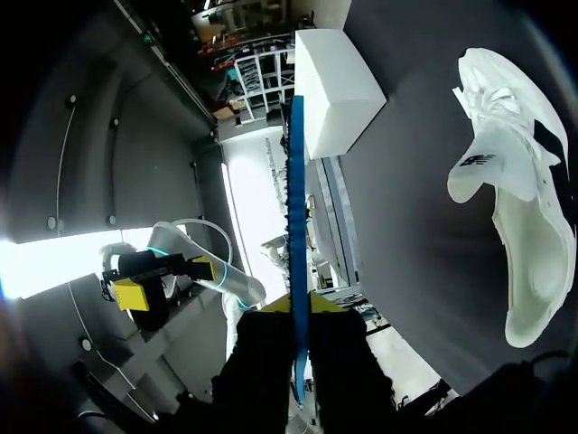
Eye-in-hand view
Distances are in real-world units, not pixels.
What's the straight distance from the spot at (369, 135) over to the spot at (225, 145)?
507 centimetres.

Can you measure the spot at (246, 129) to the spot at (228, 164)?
103 centimetres.

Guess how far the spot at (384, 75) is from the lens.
30 centimetres.

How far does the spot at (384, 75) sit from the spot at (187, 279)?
418 centimetres.

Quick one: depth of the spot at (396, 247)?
49 centimetres.

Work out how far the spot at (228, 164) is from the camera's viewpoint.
462 centimetres.

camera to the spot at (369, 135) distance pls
47 centimetres.

